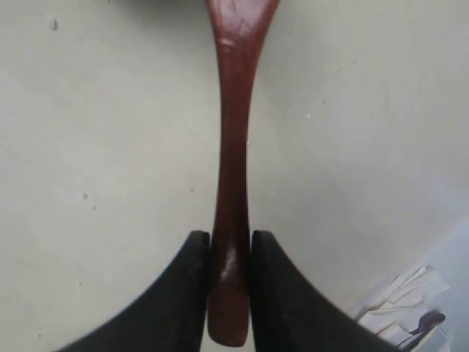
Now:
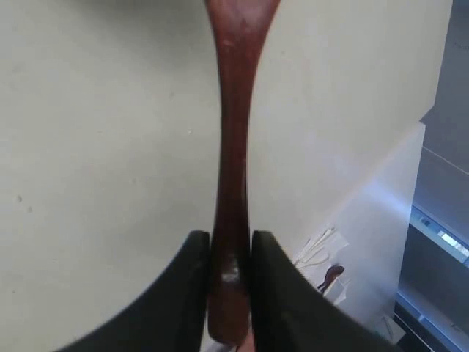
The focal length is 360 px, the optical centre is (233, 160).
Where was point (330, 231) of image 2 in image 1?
[424, 269]
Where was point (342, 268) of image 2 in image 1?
[443, 316]
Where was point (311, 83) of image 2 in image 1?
[390, 95]
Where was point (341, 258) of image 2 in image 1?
[440, 304]
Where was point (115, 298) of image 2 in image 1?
hidden
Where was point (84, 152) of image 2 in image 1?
[143, 157]
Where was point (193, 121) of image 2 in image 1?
[252, 132]
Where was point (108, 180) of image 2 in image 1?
[166, 186]
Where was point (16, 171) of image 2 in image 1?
[81, 171]
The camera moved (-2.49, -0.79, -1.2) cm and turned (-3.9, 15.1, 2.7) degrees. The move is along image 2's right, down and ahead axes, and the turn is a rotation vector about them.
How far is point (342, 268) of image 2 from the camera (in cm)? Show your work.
In image 1: (443, 316)
Lens distortion: small
With the camera's turn undone = (443, 316) rotated by (3.9, -15.1, -2.7) degrees = (333, 266)
Parallax in x = 333 − 342 = -9 px, too small to triangulate
Estimated depth ≈ 71.8 cm
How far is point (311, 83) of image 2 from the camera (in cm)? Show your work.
In image 1: (390, 95)
Lens distortion: small
With the camera's turn undone = (390, 95) rotated by (3.9, -15.1, -2.7) degrees = (284, 70)
Parallax in x = 284 − 311 = -27 px
Pixels from centre = 284 − 233 = 51 px
Depth = (focal length × move right − pixels from centre × move ahead) / parallax = (360 × (-2.49) − 51 × (-1.2)) / (-27) = (-896.4 − (-61.2)) / (-27) = -835.2 / (-27) = 30.9 cm
